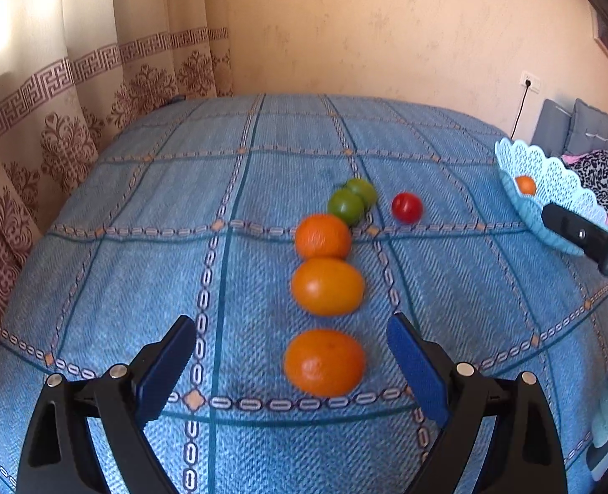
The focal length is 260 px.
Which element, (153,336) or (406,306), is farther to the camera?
(406,306)

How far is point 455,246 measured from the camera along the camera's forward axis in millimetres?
202

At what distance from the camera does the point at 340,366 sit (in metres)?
0.113

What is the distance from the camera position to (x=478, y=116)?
979mm

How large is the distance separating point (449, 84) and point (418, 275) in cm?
122.2

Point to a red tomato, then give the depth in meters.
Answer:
[407,207], 0.205 meters

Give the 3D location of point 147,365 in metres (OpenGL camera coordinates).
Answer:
(-0.051, -0.039, -0.066)

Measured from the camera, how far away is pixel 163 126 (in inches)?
13.46

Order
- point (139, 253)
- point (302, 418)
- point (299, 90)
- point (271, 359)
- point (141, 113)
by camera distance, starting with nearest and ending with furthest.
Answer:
point (302, 418) < point (271, 359) < point (139, 253) < point (141, 113) < point (299, 90)

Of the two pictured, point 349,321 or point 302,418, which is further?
point 349,321

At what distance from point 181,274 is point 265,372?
0.092 meters

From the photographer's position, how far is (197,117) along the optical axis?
36.1 cm

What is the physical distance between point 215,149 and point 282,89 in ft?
2.938

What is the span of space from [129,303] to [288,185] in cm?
17.4

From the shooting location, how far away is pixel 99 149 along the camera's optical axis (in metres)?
0.349

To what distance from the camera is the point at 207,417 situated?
0.109 meters

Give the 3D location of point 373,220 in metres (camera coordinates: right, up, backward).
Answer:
(0.062, 0.024, -0.220)

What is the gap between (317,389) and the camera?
0.110 meters

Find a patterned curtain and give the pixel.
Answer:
(23, 137)
